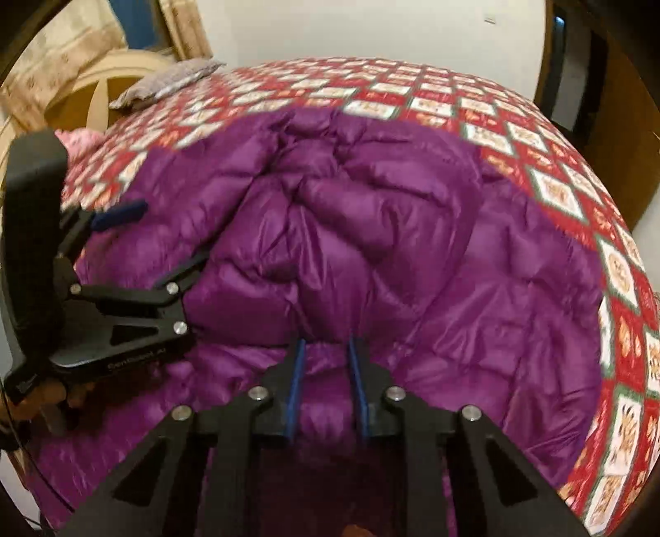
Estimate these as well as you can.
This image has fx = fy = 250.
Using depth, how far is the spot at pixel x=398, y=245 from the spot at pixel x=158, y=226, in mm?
~177 millimeters
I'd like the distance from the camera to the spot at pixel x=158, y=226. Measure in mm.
Maybe 168 millimeters.
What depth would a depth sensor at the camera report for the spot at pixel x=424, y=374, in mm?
Around 105 millimeters.
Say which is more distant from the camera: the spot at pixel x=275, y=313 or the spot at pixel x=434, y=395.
Probably the spot at pixel x=275, y=313.
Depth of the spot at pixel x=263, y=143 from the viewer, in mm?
Its depth is about 162 millimeters.
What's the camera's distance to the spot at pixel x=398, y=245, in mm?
I'd estimate 115 millimeters.
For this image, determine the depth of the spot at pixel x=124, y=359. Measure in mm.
About 91 millimeters from the camera.
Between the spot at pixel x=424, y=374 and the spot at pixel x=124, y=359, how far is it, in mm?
roughly 144 millimeters
